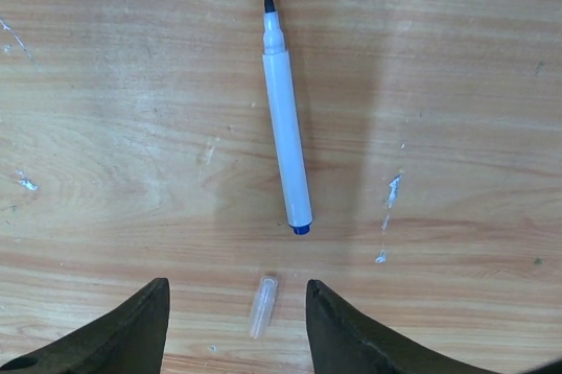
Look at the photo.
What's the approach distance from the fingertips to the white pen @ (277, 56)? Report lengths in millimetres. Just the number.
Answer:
51
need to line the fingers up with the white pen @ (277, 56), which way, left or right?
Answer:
right
